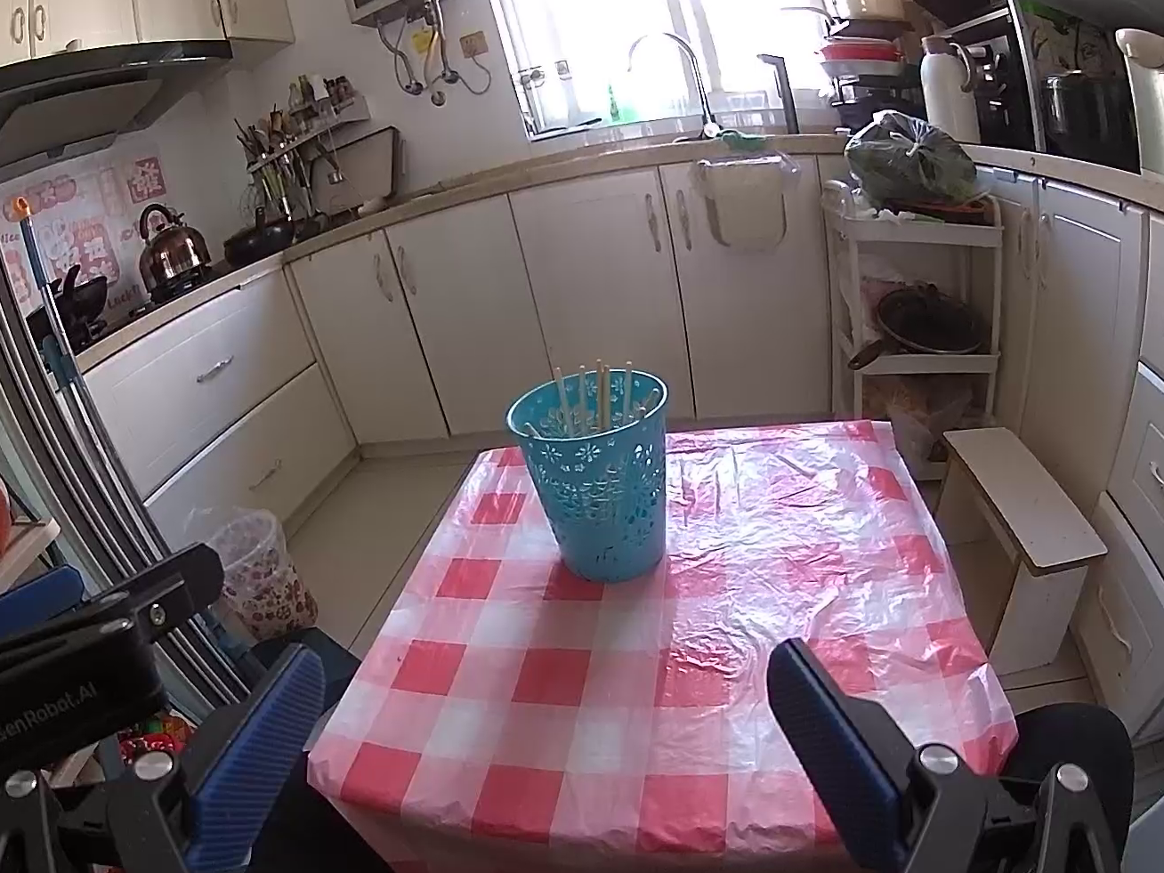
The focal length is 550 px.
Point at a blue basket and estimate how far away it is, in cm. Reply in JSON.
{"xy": [598, 484], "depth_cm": 42.0}
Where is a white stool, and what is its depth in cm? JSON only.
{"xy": [993, 484], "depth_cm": 66.3}
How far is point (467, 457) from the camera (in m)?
1.663
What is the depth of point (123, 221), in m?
1.248
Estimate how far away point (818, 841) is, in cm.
24.7
